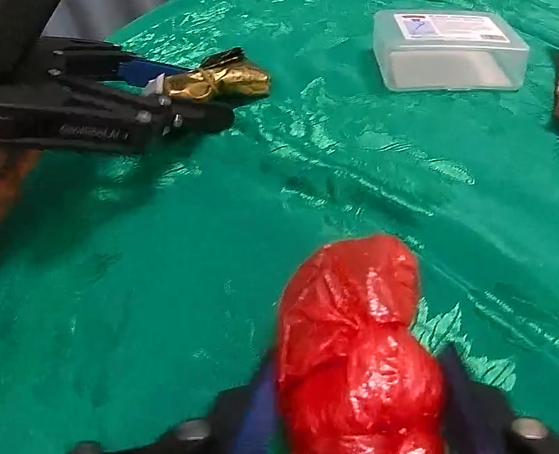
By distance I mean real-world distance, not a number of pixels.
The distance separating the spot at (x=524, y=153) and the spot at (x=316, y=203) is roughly 111 mm.
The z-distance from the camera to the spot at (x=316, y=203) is 165 mm.
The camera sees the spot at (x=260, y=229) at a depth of 164 mm.
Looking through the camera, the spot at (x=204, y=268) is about 158 mm away.
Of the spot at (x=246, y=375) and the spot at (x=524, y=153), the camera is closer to the spot at (x=246, y=375).
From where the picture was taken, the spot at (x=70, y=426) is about 130 mm away.
